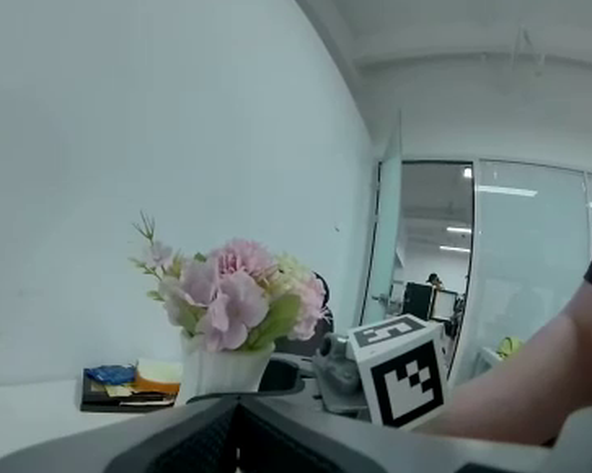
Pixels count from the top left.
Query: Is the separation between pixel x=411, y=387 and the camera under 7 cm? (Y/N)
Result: N
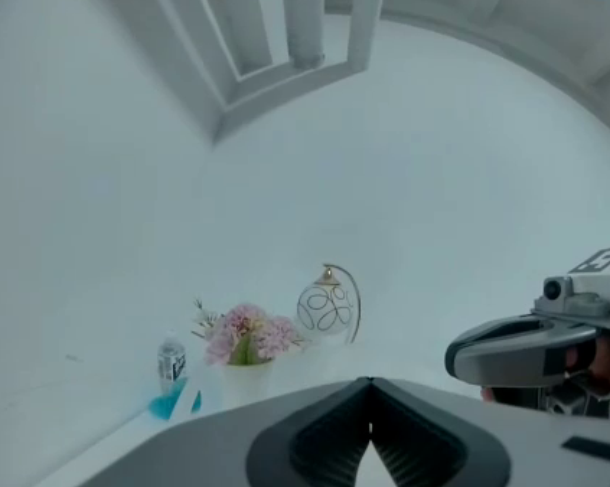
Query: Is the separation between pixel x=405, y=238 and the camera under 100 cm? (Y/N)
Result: Y
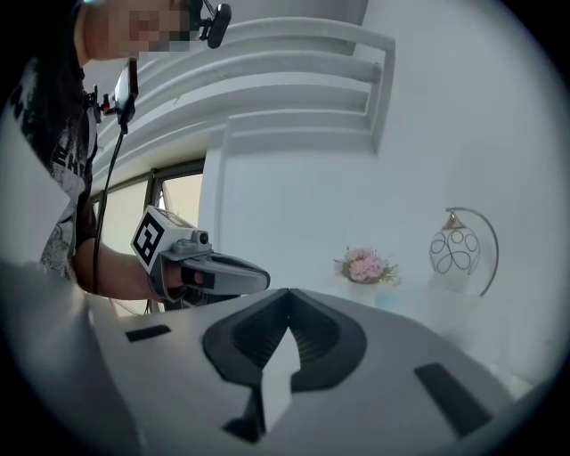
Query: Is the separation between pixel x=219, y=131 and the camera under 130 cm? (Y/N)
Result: Y
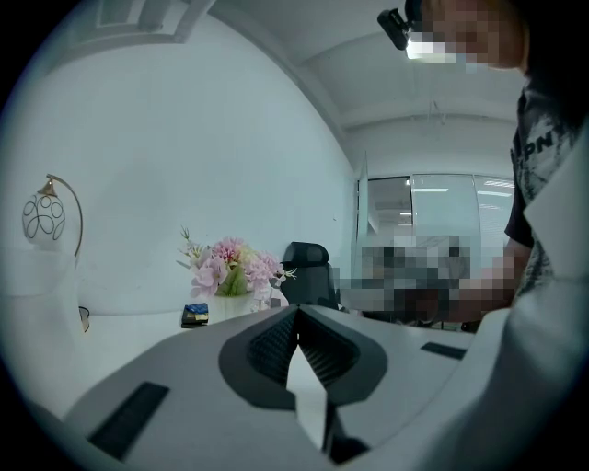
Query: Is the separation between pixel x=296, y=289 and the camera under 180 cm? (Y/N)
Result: Y
